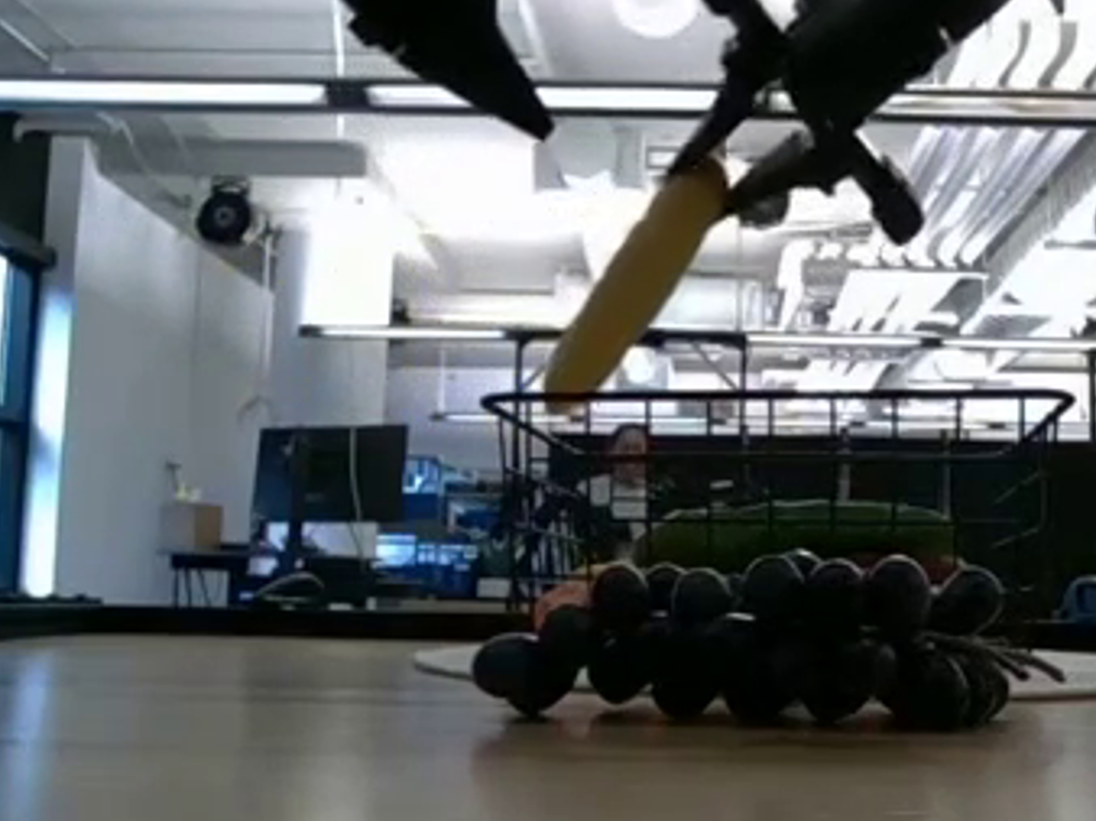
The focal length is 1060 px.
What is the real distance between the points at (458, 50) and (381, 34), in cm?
6.6
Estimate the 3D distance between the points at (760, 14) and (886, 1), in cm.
6.5
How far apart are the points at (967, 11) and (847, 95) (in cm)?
6.7
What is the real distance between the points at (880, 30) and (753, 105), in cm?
7.0
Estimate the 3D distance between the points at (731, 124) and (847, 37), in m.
0.07
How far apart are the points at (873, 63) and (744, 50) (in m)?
0.07
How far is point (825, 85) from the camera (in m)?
0.53
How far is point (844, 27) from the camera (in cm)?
51.9
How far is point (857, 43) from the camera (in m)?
0.52
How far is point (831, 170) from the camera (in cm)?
56.7
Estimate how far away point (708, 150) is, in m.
0.56
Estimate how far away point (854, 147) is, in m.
0.57
